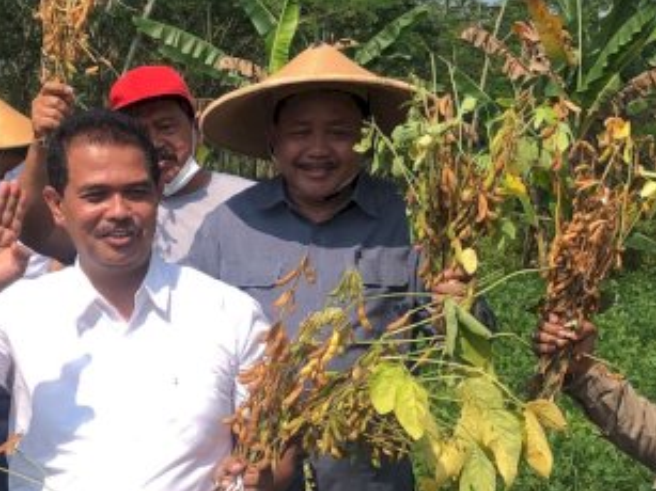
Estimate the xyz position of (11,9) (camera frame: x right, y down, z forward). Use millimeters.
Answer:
(-5889, -4409, 22323)

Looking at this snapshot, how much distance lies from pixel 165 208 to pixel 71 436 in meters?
1.32

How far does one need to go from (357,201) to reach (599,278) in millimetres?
926

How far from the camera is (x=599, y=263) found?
2.13 meters

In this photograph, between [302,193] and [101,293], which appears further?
[302,193]

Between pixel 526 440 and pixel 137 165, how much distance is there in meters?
0.87

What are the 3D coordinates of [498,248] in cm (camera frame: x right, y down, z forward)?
(31, 1, 228)

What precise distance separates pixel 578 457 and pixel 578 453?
5 cm

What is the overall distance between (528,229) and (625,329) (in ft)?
23.6

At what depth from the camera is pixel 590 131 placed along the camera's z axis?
2400 mm

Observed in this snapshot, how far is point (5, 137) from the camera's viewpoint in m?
4.12

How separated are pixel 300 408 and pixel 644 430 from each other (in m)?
0.75

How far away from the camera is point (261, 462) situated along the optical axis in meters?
2.12

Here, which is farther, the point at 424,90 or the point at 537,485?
the point at 537,485

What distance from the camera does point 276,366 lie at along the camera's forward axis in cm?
209

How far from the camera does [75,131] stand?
7.64 ft

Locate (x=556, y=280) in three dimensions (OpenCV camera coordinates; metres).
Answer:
(0.39, 0.06, 2.13)

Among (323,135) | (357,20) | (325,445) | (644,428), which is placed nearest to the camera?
(325,445)

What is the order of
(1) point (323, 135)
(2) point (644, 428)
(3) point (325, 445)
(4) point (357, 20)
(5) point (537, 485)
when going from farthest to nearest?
(4) point (357, 20), (5) point (537, 485), (1) point (323, 135), (2) point (644, 428), (3) point (325, 445)

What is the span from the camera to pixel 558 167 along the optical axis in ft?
7.11

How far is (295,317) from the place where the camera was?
279cm

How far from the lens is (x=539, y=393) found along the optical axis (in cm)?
223
